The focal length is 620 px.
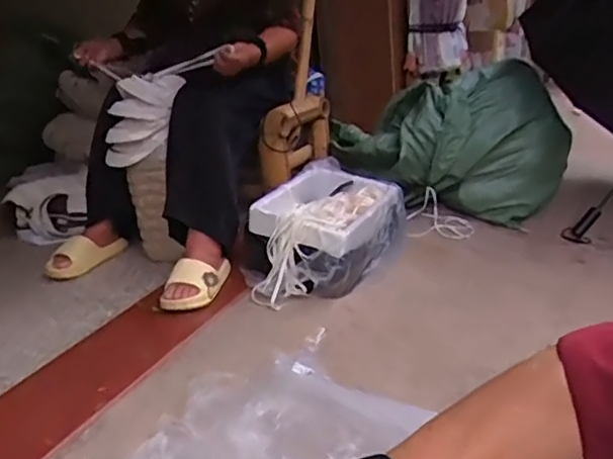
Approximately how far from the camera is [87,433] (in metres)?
1.02

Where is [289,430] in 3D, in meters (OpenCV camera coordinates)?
(-0.027, 0.324, 1.000)

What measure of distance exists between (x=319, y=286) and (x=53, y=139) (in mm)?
1320

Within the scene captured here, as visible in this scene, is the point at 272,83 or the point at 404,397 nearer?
the point at 404,397

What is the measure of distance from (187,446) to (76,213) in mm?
1017

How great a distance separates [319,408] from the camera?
1009 millimetres

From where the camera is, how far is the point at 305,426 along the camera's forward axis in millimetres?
997

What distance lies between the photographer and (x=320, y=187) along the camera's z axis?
1.55m

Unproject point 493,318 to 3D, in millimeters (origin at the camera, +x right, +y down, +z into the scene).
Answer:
(397, 190, 1318)

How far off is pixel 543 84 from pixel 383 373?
115.4 centimetres

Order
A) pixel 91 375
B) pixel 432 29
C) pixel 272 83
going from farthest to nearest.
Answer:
pixel 432 29
pixel 272 83
pixel 91 375

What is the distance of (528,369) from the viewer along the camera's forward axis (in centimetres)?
33.9

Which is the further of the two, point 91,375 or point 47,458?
point 91,375

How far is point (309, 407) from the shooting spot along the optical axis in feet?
3.33

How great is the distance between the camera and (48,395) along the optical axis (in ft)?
3.60

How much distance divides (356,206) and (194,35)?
1.925 ft

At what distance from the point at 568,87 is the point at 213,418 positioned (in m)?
1.44

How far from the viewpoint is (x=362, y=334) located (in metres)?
1.27

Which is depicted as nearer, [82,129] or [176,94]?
[176,94]

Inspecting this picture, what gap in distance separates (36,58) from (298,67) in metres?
0.97

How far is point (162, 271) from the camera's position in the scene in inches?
59.28

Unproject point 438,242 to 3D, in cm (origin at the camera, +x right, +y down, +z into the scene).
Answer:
(34.8, 3.3, 163.6)

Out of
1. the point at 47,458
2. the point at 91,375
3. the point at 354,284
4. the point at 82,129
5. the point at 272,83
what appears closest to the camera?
the point at 47,458
